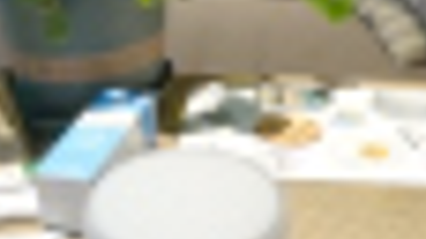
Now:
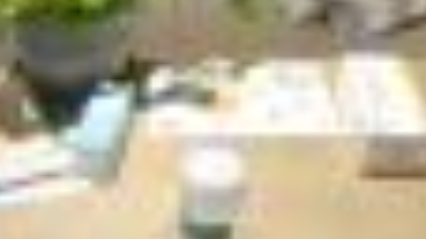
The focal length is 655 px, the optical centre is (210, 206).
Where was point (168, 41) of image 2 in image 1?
[243, 76]
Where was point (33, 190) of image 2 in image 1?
out of view
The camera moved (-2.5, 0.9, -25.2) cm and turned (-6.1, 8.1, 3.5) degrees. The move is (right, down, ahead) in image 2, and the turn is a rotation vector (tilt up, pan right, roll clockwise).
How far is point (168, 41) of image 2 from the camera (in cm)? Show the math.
Match in image 1: (243, 76)
Lens distortion: too large to triangulate
Depth by eye ≈ 126.3 cm
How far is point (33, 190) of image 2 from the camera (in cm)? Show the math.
Match in image 1: out of view, so can't triangulate
Depth by eye ≈ 60.6 cm
